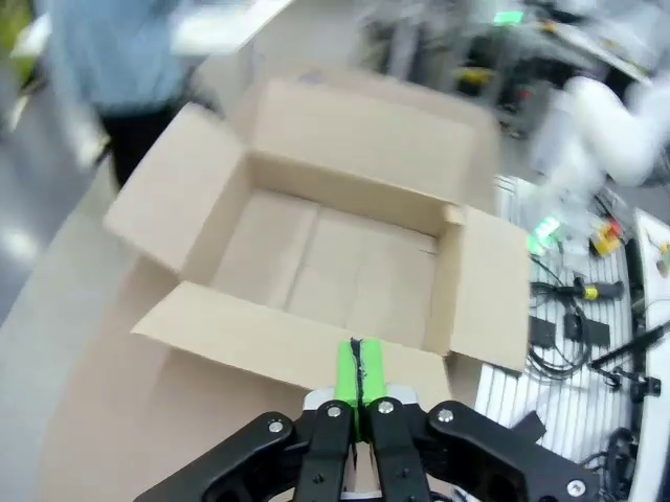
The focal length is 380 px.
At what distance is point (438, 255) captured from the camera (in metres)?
0.635

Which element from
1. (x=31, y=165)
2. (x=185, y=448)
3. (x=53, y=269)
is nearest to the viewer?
(x=185, y=448)

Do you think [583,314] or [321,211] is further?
[583,314]

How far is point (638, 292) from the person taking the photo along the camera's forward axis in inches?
32.08

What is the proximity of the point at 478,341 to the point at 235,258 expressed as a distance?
38.7 centimetres

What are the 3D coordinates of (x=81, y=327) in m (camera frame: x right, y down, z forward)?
(-1.062, 0.304, 1.327)

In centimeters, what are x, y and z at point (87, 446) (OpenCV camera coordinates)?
(-35.7, 27.6, 41.7)

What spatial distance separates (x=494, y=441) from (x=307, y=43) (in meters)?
3.067

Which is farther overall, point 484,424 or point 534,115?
point 534,115

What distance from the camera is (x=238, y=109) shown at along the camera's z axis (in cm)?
77.9

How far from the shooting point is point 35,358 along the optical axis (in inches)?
48.03

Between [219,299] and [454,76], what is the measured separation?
2.165 metres

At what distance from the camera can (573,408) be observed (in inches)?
26.12

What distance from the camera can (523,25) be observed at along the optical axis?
165.5cm

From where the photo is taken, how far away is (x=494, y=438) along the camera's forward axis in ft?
0.277

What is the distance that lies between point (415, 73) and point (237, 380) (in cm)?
244.4

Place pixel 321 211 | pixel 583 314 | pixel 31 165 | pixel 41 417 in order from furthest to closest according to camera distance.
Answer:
1. pixel 31 165
2. pixel 41 417
3. pixel 583 314
4. pixel 321 211

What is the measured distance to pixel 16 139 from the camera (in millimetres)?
1812

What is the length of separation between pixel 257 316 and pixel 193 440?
0.689ft

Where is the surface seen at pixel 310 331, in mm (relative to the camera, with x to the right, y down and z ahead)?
(-27, 88, 434)

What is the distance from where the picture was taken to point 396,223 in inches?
25.87

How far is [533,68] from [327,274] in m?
2.207

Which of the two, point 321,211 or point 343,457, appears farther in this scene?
point 321,211
